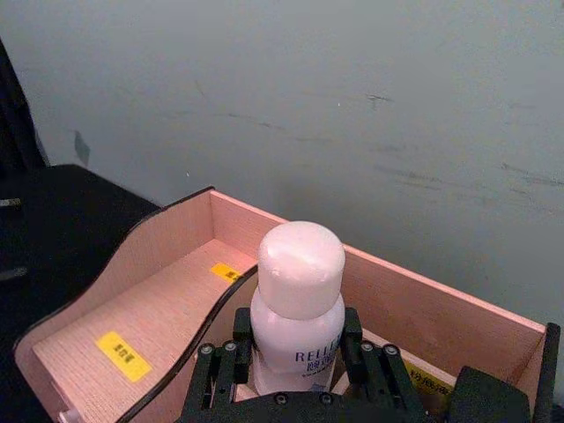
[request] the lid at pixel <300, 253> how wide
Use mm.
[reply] Maybe 32 millimetres.
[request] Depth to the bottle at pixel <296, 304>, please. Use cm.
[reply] Depth: 13.1 centimetres.
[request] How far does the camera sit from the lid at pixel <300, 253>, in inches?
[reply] Its depth is about 5.1 inches.
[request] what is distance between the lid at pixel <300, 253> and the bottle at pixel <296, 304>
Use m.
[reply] Just about 0.020 metres.
